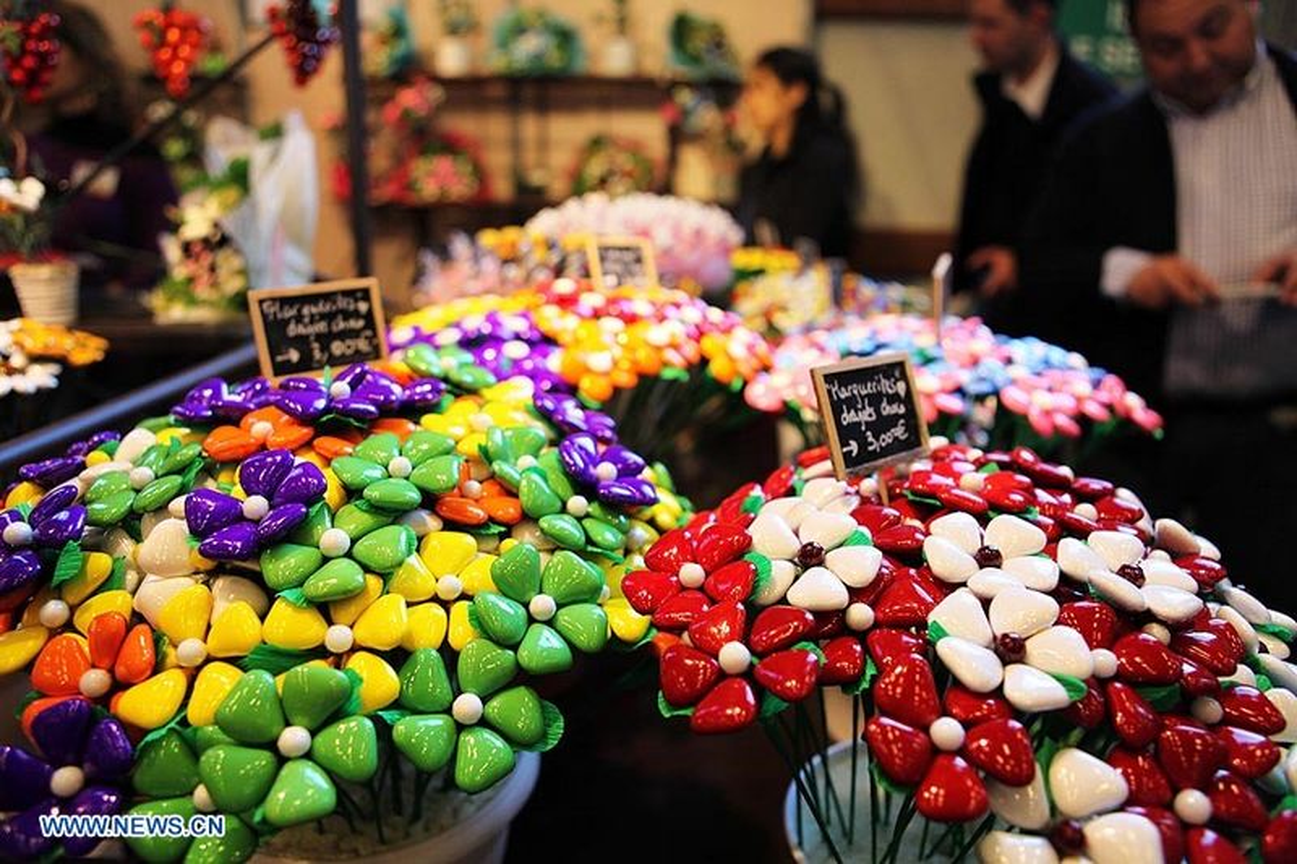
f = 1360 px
what is distance of the spot at (x=383, y=686) to the camera
977 mm.
The candy flower bouquet seen at (x=965, y=383) — depth?
1423 mm.
how far away is the spot at (x=944, y=733) from the camera in this shot
914 mm.
What's the range from the camera to the spot at (x=425, y=670)?
988 mm.
does the camera sit more than 2400 mm from the spot at (x=1116, y=553)
No.
If you stretched a string from the spot at (x=425, y=670) straight to the candy flower bouquet seen at (x=965, y=383), how long would it be?
695 mm.
What's the 3D distance the spot at (x=383, y=686) to the spot at (x=944, y=733)?
395 mm.
